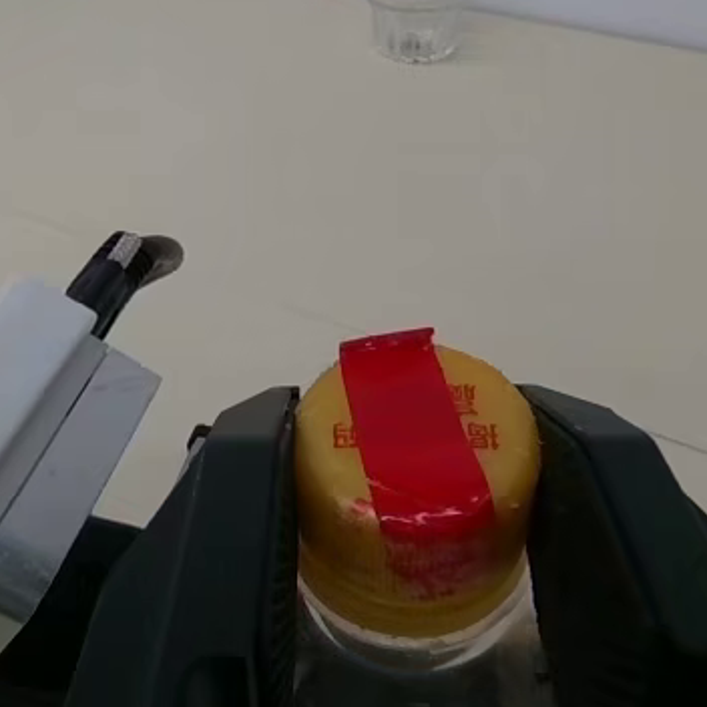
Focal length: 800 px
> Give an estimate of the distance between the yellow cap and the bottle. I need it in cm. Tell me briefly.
Close to 2.6 cm.
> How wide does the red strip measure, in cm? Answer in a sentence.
That'd be about 1.1 cm.
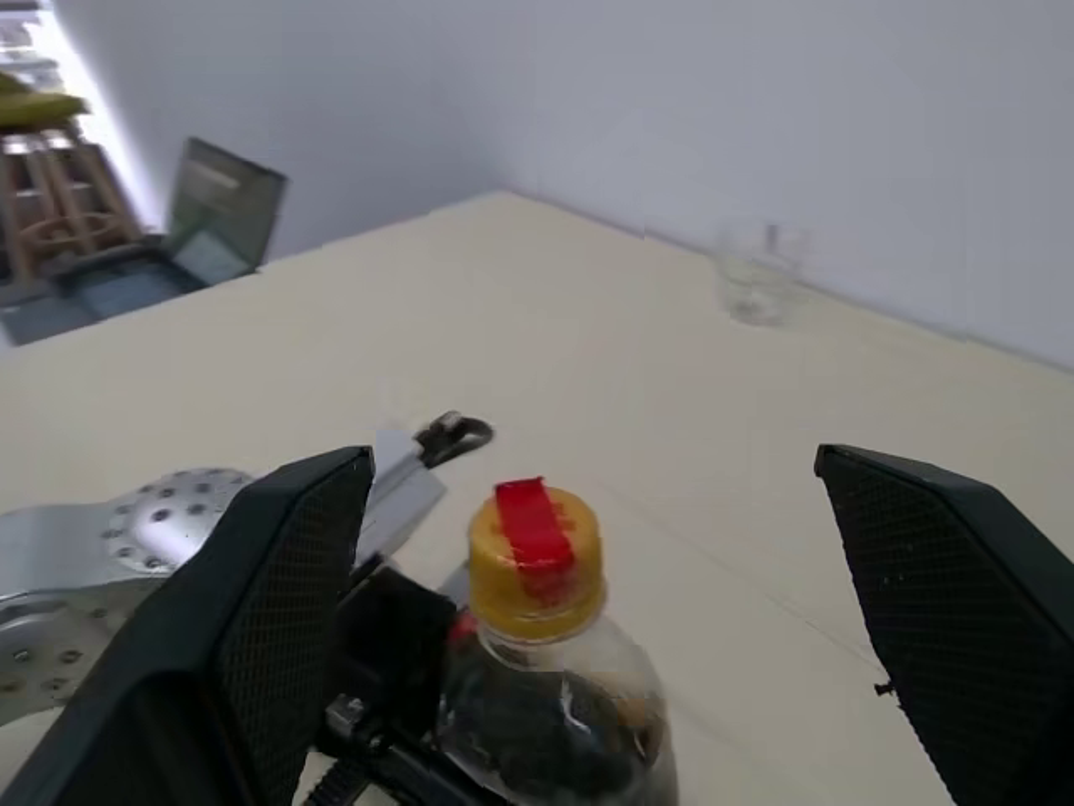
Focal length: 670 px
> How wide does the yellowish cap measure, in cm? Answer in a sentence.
That'd be about 2.5 cm.
